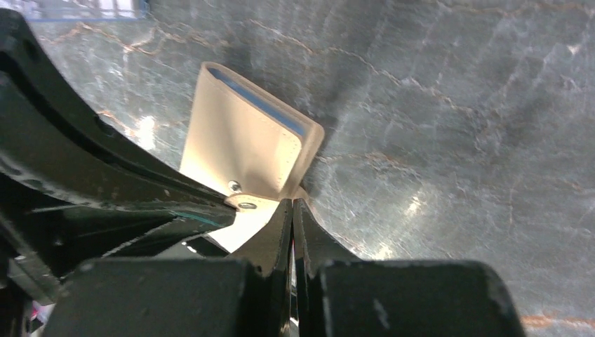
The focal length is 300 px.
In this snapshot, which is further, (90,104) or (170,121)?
(90,104)

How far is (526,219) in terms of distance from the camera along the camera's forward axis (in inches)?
5.25

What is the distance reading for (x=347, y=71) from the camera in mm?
144

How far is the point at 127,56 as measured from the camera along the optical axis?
0.680ft

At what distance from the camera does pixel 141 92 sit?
21.5cm

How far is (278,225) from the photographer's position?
106mm

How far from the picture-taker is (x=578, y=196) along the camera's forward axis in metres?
0.12

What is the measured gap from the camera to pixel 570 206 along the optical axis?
0.12 m

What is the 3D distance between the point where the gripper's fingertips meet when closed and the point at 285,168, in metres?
0.02

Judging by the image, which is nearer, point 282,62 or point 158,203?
point 158,203

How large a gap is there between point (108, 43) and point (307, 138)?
167 millimetres

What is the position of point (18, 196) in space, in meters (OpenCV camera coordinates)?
(-0.077, 0.007, 0.083)

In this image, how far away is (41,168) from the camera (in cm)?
7.3

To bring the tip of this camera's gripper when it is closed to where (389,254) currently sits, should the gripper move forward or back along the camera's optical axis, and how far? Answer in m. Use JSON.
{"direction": "forward", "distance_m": 0.025}

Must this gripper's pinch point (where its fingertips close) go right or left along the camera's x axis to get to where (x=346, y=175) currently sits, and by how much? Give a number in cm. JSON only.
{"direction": "right", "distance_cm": 2.9}

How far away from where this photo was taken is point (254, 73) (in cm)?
16.7

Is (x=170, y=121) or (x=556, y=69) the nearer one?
(x=556, y=69)

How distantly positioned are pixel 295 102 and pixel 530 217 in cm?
12.2

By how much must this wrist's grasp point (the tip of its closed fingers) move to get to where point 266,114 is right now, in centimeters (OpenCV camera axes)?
(-1.3, -4.5, 0.0)

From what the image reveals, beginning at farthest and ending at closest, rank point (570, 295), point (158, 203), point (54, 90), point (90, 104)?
point (90, 104)
point (570, 295)
point (158, 203)
point (54, 90)

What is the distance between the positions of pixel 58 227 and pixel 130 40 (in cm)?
14.2

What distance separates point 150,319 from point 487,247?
0.16m

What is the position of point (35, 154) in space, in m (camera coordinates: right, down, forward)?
(-0.063, -0.004, 0.072)

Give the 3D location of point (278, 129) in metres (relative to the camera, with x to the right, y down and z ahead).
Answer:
(-0.008, -0.019, 0.146)

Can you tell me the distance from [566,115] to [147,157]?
165 mm

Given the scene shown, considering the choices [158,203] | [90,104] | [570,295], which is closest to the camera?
[158,203]

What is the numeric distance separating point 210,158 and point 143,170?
6.5cm
